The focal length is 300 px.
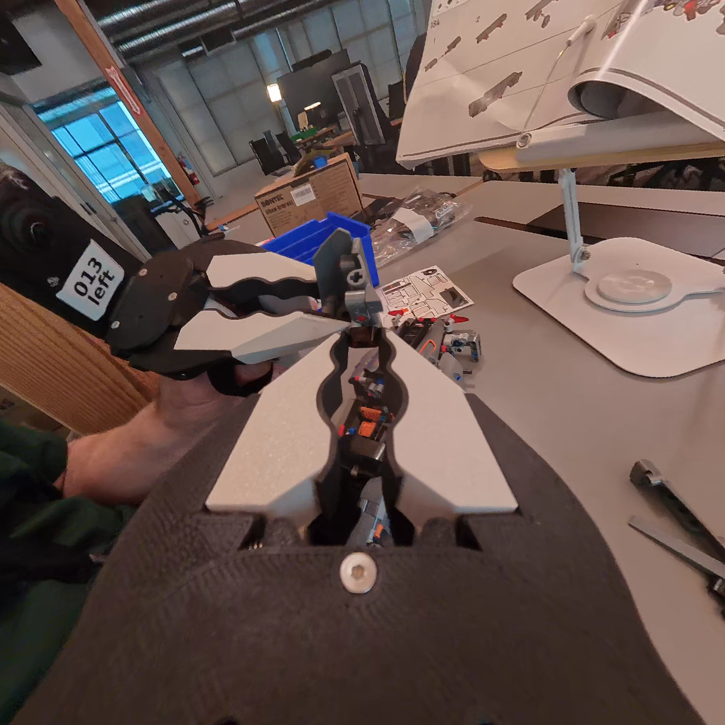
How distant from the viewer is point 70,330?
493 millimetres

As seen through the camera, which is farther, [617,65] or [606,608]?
[617,65]

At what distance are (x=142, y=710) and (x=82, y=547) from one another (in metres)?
0.267

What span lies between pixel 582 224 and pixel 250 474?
600 mm

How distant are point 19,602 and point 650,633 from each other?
35.3 cm

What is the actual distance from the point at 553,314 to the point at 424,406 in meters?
0.338

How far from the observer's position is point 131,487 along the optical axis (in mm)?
302

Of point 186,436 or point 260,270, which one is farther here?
point 186,436

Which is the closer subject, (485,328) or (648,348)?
(648,348)

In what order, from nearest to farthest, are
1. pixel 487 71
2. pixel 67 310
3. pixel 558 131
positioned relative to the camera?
1. pixel 67 310
2. pixel 558 131
3. pixel 487 71

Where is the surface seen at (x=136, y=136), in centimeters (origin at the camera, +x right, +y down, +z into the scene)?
(-364.3, -364.3, 490.3)

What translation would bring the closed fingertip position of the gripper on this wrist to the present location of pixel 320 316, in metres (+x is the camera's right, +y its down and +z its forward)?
(-0.022, -0.008, 0.001)

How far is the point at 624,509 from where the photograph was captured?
20.6 cm

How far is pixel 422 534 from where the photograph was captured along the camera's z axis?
5.8 cm

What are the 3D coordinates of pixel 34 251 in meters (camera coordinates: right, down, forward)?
(-0.158, -0.053, 0.146)

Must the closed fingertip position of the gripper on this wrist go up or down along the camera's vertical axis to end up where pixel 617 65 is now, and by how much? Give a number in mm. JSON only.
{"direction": "up", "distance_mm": 171}

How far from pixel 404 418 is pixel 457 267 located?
0.480 m

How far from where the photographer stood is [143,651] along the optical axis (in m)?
0.041

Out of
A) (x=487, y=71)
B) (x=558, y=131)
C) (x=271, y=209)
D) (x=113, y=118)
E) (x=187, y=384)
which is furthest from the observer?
(x=113, y=118)

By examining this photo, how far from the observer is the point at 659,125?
0.693 ft

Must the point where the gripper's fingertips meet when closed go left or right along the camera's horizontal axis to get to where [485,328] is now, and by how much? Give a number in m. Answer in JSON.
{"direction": "right", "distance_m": 0.153}

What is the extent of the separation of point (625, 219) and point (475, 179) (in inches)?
16.86

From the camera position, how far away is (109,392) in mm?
563

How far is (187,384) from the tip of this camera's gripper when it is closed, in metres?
0.137

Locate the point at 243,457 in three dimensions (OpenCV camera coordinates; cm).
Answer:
(-2.9, 2.3, 7.3)

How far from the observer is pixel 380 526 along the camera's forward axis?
223mm

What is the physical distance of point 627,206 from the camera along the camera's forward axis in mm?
470
